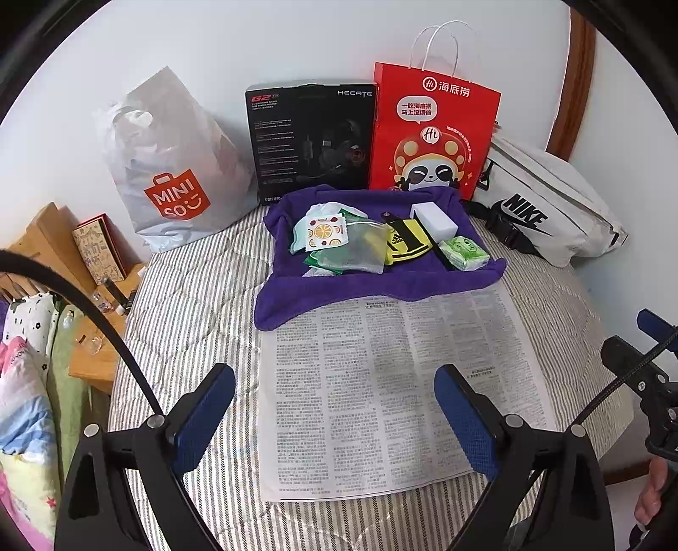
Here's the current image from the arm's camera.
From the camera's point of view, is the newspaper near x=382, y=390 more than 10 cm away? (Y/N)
Y

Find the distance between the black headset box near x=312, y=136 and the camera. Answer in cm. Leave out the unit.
37.9

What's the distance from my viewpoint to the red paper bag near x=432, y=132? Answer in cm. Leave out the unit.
37.2

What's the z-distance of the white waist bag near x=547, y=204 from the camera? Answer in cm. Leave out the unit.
35.4

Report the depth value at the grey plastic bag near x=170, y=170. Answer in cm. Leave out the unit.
27.8

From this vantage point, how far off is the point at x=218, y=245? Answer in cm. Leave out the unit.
42.3

